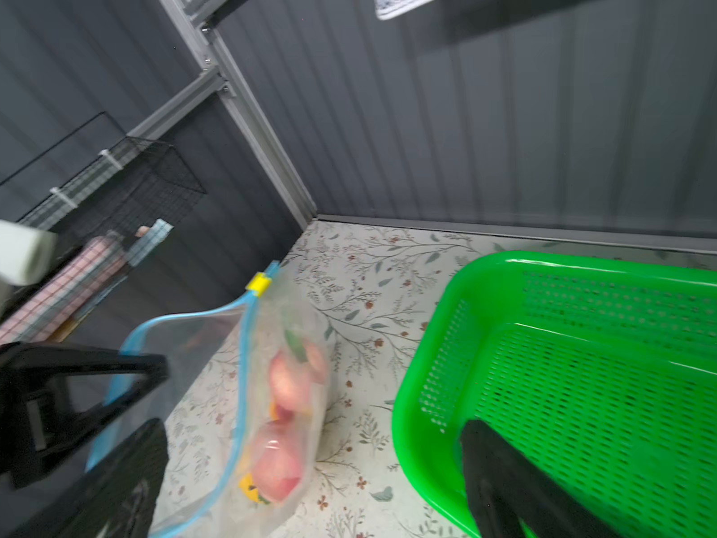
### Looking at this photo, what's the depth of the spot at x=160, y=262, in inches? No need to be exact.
21 in or so.

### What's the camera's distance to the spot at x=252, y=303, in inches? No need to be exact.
7 in.

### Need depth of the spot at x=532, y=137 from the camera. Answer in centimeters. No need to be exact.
It's about 43 cm away.

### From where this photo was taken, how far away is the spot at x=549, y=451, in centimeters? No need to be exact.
I'd say 33 cm.

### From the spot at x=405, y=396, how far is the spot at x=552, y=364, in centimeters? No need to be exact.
~18 cm

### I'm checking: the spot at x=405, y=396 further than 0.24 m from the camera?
Yes.

